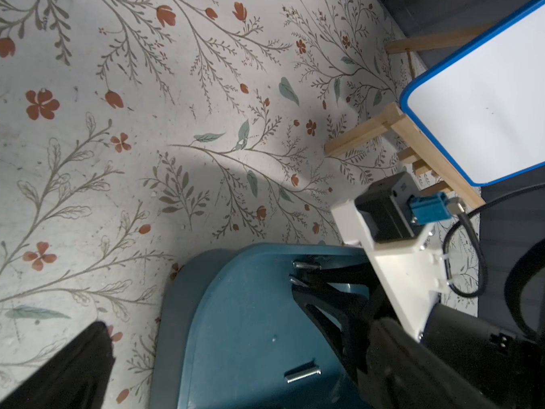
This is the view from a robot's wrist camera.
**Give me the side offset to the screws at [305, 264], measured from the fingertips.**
It comes to 6.6 centimetres right.

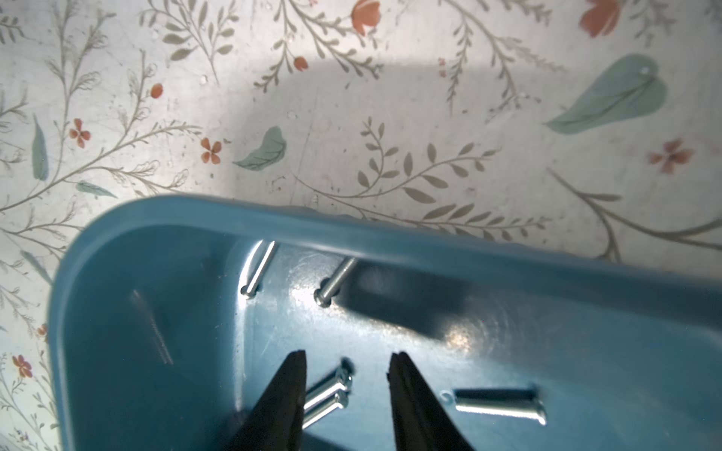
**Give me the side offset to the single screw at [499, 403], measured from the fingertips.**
It comes to 6.2 centimetres right.

